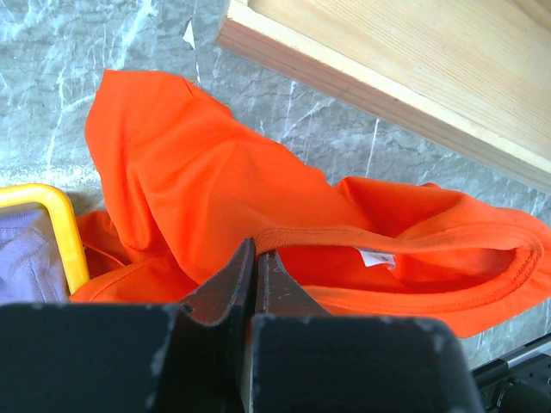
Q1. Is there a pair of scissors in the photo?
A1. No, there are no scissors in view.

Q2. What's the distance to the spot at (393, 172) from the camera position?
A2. The spot at (393, 172) sits about 382 mm away.

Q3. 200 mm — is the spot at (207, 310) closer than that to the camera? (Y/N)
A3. Y.

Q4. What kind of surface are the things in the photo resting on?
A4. They are resting on a grey, marble-patterned surface with pale veins.

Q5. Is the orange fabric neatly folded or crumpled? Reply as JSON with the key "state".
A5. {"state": "crumpled"}

